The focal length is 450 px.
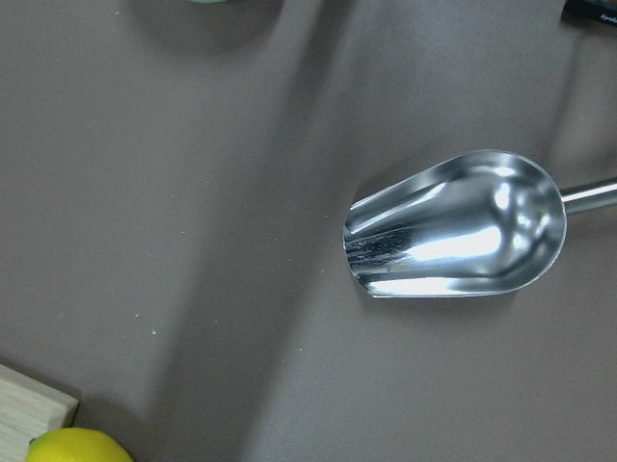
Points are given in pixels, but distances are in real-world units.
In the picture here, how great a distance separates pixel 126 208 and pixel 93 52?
0.435 ft

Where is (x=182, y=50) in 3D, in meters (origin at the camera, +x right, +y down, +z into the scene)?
(-0.103, -0.145, 0.360)

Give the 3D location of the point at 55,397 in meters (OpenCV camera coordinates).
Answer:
(-0.200, 0.132, 0.350)

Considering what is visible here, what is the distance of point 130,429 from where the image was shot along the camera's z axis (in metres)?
0.356

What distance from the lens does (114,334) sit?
359 mm

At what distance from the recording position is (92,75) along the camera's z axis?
366mm

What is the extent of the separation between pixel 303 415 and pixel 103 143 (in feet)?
0.885

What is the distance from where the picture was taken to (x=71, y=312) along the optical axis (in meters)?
0.362

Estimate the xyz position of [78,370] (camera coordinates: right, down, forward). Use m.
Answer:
(-0.187, 0.114, 0.361)

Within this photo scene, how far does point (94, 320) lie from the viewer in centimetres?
36.1

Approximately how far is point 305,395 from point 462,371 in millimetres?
121

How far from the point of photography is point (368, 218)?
1.065ft

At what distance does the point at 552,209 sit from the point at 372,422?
0.201 m

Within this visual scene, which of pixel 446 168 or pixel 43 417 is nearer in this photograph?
pixel 446 168

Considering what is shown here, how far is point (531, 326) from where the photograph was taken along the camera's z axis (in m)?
0.332

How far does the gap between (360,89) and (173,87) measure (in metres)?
0.150

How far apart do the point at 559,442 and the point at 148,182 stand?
14.65 inches

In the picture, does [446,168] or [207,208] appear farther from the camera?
[207,208]

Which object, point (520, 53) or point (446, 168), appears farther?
point (520, 53)

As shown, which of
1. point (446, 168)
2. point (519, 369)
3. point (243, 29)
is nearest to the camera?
point (446, 168)

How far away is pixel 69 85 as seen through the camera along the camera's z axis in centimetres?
36.7

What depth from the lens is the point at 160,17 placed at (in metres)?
0.362

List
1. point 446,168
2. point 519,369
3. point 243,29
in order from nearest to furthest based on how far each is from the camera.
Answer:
point 446,168
point 519,369
point 243,29
